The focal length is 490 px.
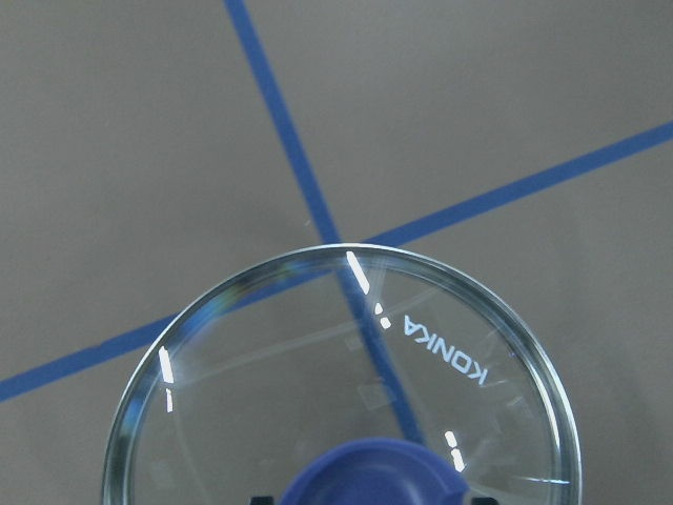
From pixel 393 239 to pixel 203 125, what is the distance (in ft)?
0.389

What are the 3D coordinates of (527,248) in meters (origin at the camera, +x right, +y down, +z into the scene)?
(0.107, -0.003, 0.273)

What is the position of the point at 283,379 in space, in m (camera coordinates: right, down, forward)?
(-0.027, 0.064, 0.250)

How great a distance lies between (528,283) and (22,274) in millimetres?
270

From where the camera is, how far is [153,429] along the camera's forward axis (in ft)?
0.725

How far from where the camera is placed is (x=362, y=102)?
267 mm

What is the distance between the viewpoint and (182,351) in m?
0.217

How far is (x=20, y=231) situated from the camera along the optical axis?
252mm

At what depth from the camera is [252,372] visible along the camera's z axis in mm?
247

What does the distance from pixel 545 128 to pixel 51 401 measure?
30.4 cm

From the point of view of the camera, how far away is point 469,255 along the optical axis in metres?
0.270

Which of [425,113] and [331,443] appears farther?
[425,113]

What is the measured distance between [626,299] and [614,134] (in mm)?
95

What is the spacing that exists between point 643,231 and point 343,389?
0.633 ft

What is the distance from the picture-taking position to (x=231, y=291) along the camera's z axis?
209 millimetres

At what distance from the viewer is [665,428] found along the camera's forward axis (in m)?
0.278

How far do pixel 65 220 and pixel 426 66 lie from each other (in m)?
0.210

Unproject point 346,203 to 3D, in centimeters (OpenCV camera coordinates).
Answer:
(0.5, -2.8, 26.5)

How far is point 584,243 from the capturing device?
0.905 ft

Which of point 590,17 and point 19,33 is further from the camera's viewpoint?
point 590,17
